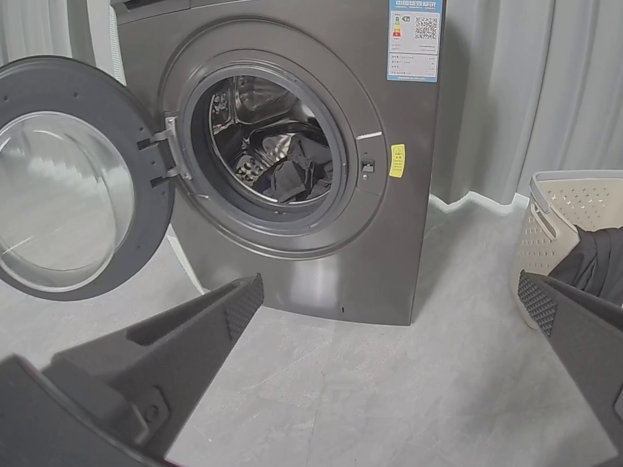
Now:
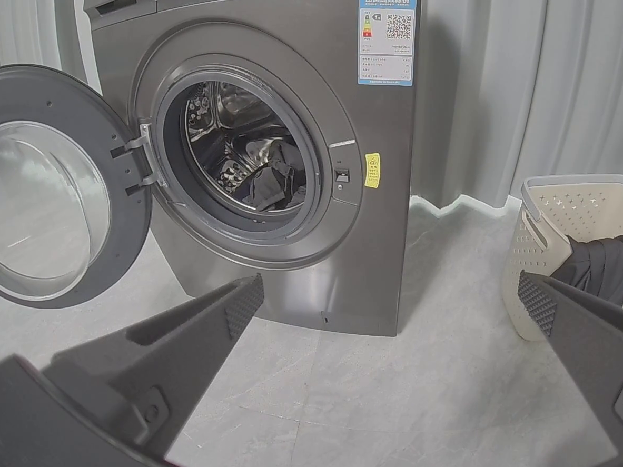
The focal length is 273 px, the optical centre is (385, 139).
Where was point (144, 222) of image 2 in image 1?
[166, 214]
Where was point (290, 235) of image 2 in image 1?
[313, 225]
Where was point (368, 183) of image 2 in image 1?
[393, 173]
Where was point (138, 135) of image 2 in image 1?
[163, 128]
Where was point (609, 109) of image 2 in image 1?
[613, 109]
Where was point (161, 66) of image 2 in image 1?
[191, 60]
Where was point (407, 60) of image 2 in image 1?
[433, 58]
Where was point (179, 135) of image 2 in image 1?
[204, 128]
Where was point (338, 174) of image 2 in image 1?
[364, 164]
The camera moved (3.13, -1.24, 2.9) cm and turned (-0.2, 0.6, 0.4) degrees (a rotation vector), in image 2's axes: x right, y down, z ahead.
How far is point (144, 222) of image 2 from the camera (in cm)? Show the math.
Match in image 1: (166, 214)
Lens distortion: too large to triangulate
Estimated depth ≈ 41.3 cm
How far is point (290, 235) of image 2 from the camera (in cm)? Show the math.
Match in image 1: (313, 225)
Lens distortion: too large to triangulate
Estimated depth ≈ 45.2 cm
